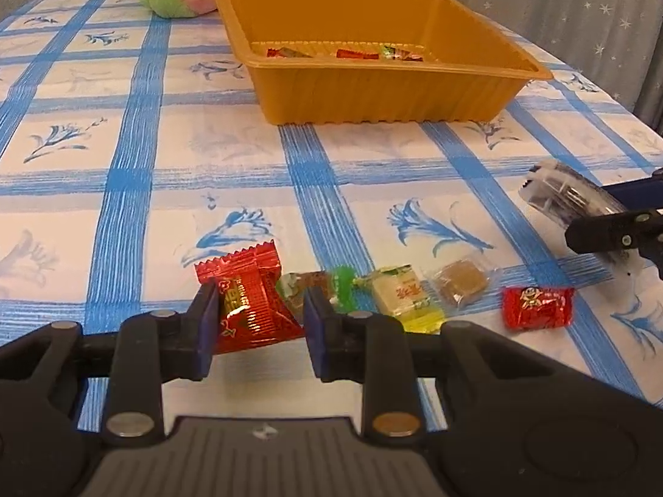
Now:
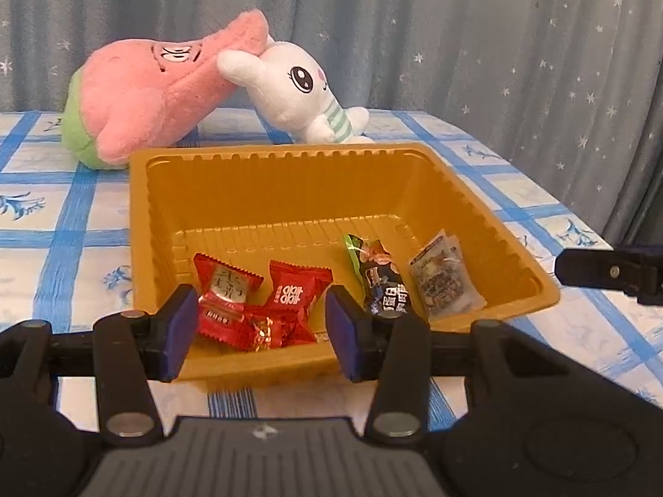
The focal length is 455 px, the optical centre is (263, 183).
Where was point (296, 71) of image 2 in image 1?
out of view
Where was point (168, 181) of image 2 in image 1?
[242, 0]
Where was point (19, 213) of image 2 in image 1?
[107, 42]
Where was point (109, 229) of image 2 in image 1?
[187, 46]
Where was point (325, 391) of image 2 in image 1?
[371, 129]
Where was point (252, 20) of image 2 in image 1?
out of view
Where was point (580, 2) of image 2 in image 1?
out of view
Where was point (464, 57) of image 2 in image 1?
out of view
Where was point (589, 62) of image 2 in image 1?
out of view
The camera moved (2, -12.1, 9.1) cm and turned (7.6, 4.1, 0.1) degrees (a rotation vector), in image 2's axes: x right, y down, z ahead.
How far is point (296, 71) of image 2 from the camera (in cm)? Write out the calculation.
Match in image 1: out of view, so can't triangulate
Estimated depth ≈ 43.5 cm
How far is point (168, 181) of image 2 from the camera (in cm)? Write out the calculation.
Match in image 1: (242, 0)
Lens distortion: too large to triangulate
Estimated depth ≈ 35.3 cm
